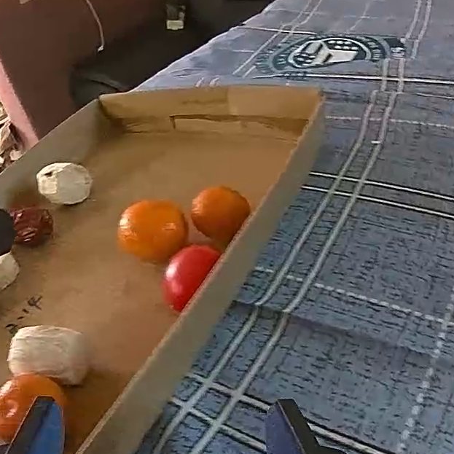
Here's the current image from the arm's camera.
Which border of the image, left or right, is nearer to the orange located at [154, 229]?
left
Does hugging the left side of the frame give less or more clearance from the orange located at [154, 229] than hugging the right side?
less
Suppose a camera move to centre the blue plaid cloth located at [442, 298] is too small. Which side of centre will the blue plaid cloth located at [442, 298] still be on, left or right?
right
Which way should the blue plaid cloth located at [442, 298] slide to get farther from the centre of the photo, left or right?
right
